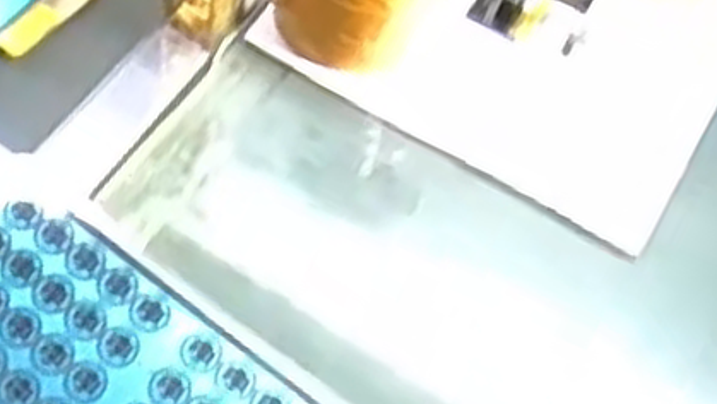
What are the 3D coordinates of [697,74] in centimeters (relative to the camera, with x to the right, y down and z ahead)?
(16.7, -6.4, 60.5)

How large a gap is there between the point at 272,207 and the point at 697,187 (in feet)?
0.661

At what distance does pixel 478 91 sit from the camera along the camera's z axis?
59.1 cm

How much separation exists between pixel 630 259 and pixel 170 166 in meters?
0.214

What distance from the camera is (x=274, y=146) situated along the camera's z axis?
0.559m

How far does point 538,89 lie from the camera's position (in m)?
0.596

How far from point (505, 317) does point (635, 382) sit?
62 millimetres

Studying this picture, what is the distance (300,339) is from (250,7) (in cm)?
17.7

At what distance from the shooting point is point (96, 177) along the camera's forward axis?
53.9cm

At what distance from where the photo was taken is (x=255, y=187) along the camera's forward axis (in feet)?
1.797

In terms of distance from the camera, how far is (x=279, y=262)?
52.9 centimetres

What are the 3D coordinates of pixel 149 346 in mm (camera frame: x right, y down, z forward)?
(-87, 60, 496)

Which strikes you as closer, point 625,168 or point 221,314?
point 221,314

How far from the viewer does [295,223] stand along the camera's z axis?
540 millimetres

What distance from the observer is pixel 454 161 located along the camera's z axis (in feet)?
1.874

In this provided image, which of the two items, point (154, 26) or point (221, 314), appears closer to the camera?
point (221, 314)

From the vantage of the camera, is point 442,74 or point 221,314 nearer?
point 221,314

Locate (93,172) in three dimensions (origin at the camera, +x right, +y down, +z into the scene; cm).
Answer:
(-12.2, -1.4, 54.0)

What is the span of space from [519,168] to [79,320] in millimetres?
219

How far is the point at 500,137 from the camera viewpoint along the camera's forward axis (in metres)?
0.581

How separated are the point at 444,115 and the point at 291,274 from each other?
0.385ft
